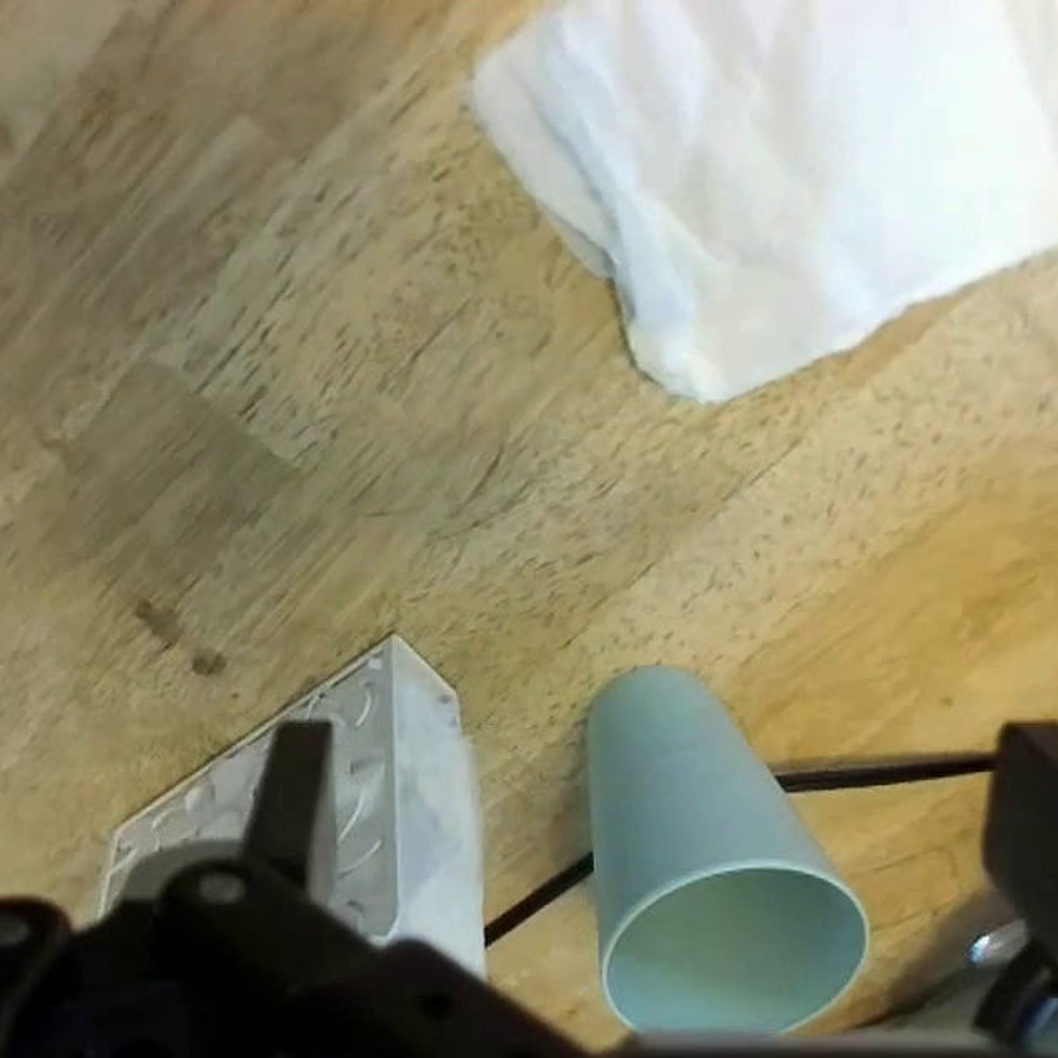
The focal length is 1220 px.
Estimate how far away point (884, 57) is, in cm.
36.2
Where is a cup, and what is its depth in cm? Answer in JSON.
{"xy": [704, 847], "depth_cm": 37.8}
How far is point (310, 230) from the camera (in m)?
0.387
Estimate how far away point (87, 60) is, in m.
0.355
